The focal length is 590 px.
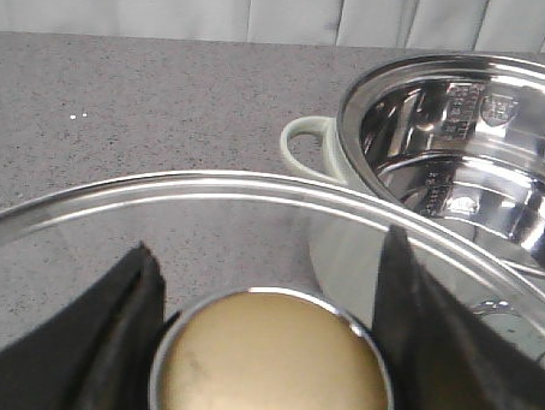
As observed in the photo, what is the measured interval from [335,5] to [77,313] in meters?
0.685

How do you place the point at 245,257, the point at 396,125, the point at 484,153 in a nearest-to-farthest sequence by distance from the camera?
the point at 245,257 → the point at 396,125 → the point at 484,153

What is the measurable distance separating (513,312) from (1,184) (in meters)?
0.446

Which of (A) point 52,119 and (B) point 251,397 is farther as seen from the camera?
(A) point 52,119

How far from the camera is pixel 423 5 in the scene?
724mm

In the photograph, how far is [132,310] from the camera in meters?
0.099

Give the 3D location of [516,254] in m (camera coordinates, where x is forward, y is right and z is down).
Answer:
(0.458, 0.189, 0.038)

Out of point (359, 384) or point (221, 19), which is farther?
point (221, 19)

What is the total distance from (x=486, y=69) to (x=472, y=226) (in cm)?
12.6

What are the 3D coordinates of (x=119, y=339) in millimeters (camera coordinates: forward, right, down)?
(93, -23, 20)

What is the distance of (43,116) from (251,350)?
544mm

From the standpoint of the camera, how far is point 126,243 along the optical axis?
16.57 inches

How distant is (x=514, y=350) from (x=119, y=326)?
0.193ft

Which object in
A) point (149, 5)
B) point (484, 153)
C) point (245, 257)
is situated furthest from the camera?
point (149, 5)

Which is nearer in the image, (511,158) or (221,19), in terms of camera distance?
(511,158)

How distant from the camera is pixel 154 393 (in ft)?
0.308

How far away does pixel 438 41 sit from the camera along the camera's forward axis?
765 mm

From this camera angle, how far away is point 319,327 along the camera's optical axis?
105 millimetres

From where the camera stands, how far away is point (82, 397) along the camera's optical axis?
0.080 meters

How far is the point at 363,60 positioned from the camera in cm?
72.6

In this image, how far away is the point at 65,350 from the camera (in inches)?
3.20

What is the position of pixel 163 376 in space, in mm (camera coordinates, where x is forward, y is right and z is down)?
(96, -17, 27)

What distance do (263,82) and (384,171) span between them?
0.263 m
